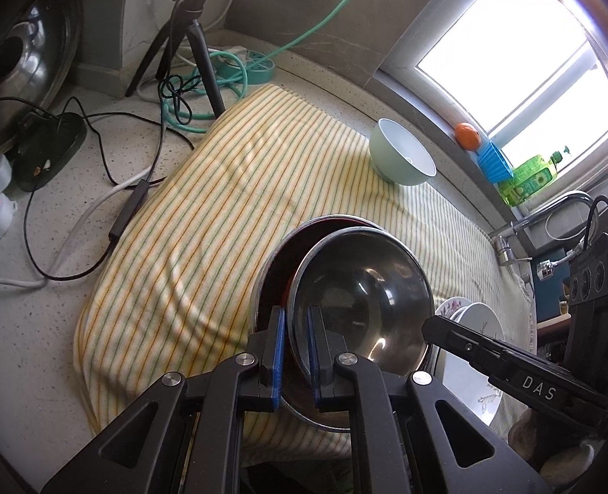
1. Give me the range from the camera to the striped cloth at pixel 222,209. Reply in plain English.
Roughly 20.8 centimeters.
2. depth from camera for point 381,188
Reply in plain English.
Depth: 30.8 centimeters.
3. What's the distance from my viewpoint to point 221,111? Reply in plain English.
About 26.0 centimeters.
